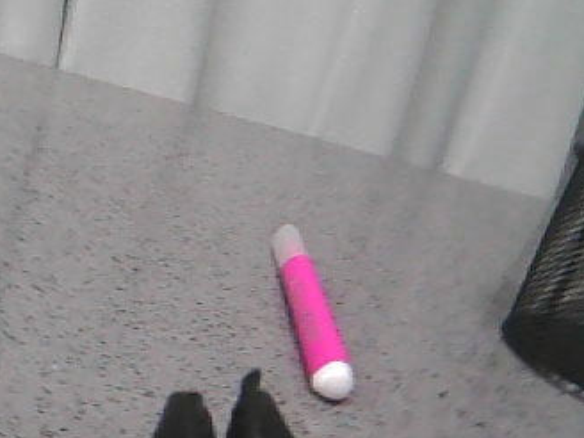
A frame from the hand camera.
From the lens, the point at x=159, y=223 is about 42.7 cm away.
The point at x=38, y=0 appears at a camera distance of 61.2 cm.
When the point at x=264, y=324 and the point at x=442, y=170 are compared by camera distance, the farther is the point at x=442, y=170.
